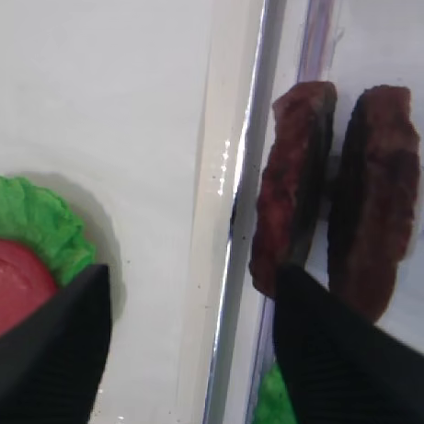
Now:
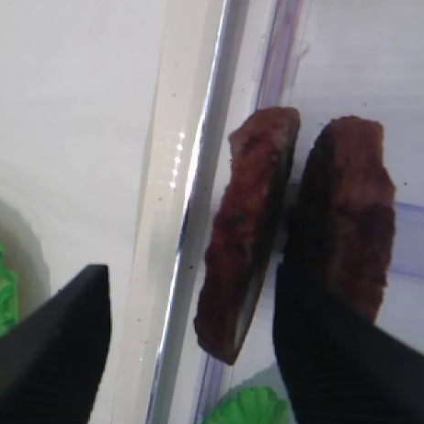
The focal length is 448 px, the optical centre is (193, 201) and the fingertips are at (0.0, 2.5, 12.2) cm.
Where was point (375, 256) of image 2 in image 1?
[402, 192]
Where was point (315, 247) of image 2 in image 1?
[352, 198]
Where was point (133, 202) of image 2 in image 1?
[190, 182]
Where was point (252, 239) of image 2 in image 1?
[296, 186]
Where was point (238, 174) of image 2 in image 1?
[281, 133]
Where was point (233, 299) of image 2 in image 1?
[281, 238]
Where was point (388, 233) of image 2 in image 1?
[413, 174]
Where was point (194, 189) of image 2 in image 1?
[244, 168]
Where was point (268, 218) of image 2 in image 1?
[309, 170]
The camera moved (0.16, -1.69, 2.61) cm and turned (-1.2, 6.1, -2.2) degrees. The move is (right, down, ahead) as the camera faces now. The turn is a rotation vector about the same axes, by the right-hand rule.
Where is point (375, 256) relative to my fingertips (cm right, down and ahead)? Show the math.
Match in image 1: (402, 192)
Lens distortion: small
Without the rotation = (402, 192) rotated by (1.2, -6.1, 2.2) degrees = (347, 190)
Shift in y = 190 − 256 = -66 px
Pixels from centre = 190 − 201 = -11 px
Depth = (focal length × move down − pixels from centre × move ahead) / shift = (448 × (-1.69) − (-11) × 2.61) / (-66) = (-757.12 − (-28.71)) / (-66) = -728.41 / (-66) = 11.0 cm
Right of the camera = (x − centre x) × depth / focal length = (375 − 193) × 11.0 / 448 = 4.5 cm
Down from the camera = (y − centre y) × depth / focal length = (256 − 201) × 11.0 / 448 = 1.4 cm
From the fingertips = (right, down, depth) − fingertips = (4.5, 1.4, 11.0) − (0.0, 2.5, 12.2) = (4.5, -1.1, -1.2) cm
Is that point where the fingertips would close? maybe
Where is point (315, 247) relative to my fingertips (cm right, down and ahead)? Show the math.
Match in image 1: (352, 198)
Lens distortion: small
Without the rotation = (352, 198) rotated by (1.2, -6.1, 2.2) degrees = (300, 194)
Shift in y = 194 − 247 = -53 px
Pixels from centre = 194 − 201 = -7 px
Depth = (focal length × move down − pixels from centre × move ahead) / shift = (448 × (-1.69) − (-7) × 2.61) / (-53) = (-757.12 − (-18.27)) / (-53) = -738.85 / (-53) = 13.9 cm
Right of the camera = (x − centre x) × depth / focal length = (315 − 193) × 13.9 / 448 = 3.8 cm
Down from the camera = (y − centre y) × depth / focal length = (247 − 201) × 13.9 / 448 = 1.4 cm
From the fingertips = (right, down, depth) − fingertips = (3.8, 1.4, 13.9) − (0.0, 2.5, 12.2) = (3.8, -1.1, 1.7) cm
Is that point where the fingertips would close? no
